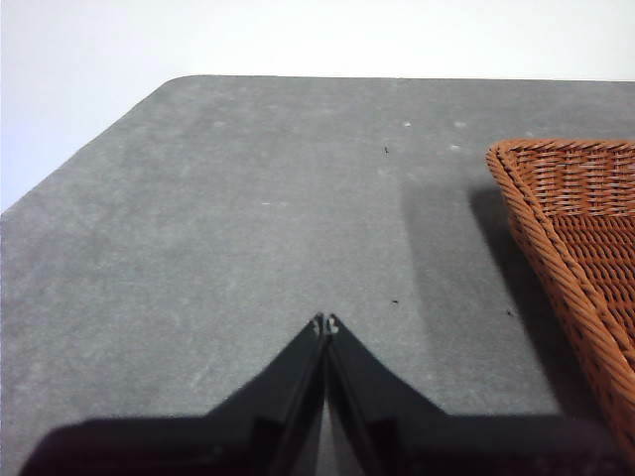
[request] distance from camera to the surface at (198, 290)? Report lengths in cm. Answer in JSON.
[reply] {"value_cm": 31.0}
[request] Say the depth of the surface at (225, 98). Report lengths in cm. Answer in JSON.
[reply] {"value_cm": 64.7}
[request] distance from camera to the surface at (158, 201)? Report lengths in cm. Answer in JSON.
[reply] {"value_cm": 40.5}
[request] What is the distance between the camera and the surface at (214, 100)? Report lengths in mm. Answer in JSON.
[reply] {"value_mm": 639}
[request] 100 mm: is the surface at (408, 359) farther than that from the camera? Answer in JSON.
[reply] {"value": true}
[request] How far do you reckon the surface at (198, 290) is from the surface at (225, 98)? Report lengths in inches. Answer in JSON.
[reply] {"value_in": 16.3}
